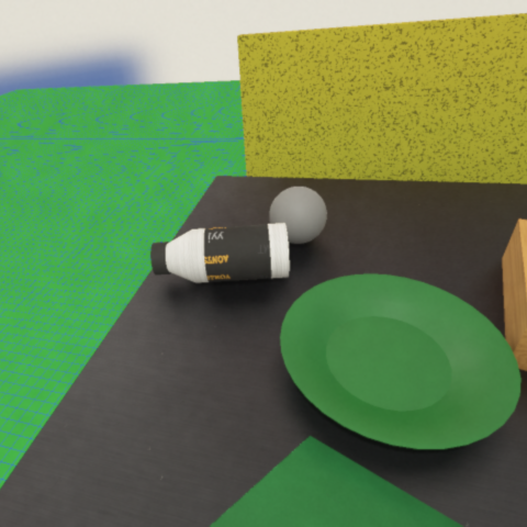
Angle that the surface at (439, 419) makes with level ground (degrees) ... 30 degrees
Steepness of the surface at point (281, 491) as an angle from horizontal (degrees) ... 37 degrees
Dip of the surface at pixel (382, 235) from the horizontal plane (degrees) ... 0 degrees
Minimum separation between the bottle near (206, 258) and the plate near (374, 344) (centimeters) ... 3 centimeters
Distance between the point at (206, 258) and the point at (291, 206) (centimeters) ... 10 centimeters
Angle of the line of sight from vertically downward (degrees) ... 53 degrees
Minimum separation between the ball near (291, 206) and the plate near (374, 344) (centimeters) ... 7 centimeters
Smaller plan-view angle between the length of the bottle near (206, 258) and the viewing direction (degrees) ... 88 degrees
